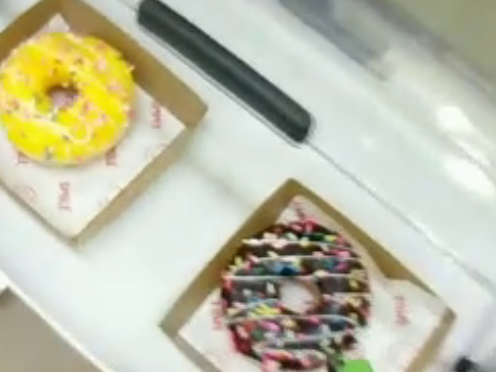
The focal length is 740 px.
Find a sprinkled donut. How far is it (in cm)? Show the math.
Position in the image: (305, 252)
Opposite edges: (230, 328), (361, 262)
Span in pixels = √((361 − 230)² + (328 − 262)²) = 147 px
Physical span ≈ 9.0 cm
Distance from the camera = focal length × physical span / span in pixels = 740 × 9.0 / 147 = 45.3 cm
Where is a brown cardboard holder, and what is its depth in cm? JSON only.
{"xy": [60, 3], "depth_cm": 51.5}
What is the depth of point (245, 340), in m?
0.422
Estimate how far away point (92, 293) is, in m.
0.462
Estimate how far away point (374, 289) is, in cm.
44.4
